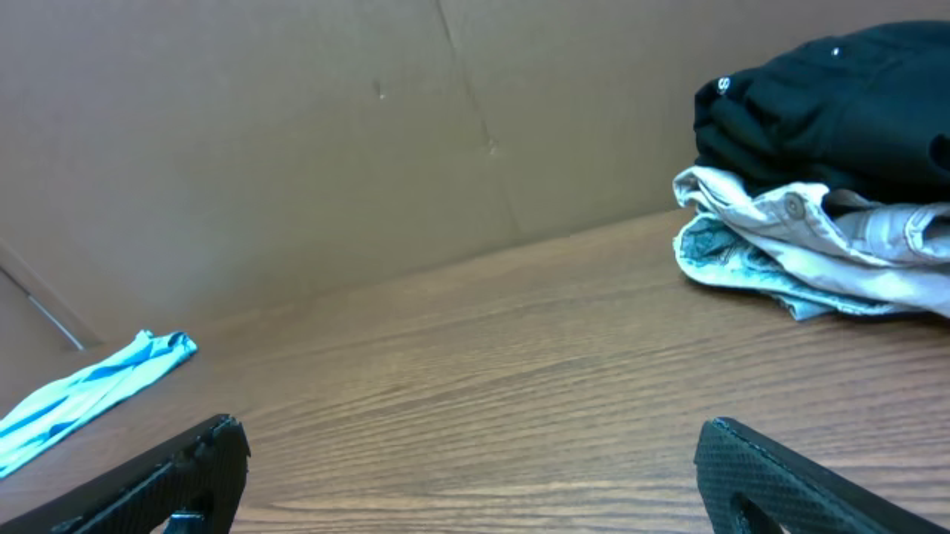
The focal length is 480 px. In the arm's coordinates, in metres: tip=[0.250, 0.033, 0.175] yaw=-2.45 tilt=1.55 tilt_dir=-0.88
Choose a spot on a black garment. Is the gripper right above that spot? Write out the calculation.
Black garment: at (833, 117)
Going straight down, the gripper lands: below the image
Offset right in the image ~ 0.227 m
Offset up in the image ~ 0.248 m
Image right, in the arm's axes = (cos(yaw), sin(yaw)) = (cos(-2.45), sin(-2.45)) = (-0.770, -0.638)
Image up, in the arm's axes = (-sin(yaw), cos(yaw)) = (0.638, -0.770)
Move = offset right * image right + offset up * image up = 0.227 * (-0.770, -0.638) + 0.248 * (0.638, -0.770) = (-0.017, -0.336) m
New position = tip + move = (0.250, 0.033) + (-0.017, -0.336) = (0.233, -0.303) m
Length of the move = sqrt((-0.017)**2 + (-0.336)**2) = 0.336 m
Lined up (within 0.02 m)? 0.336 >= 0.02, so no
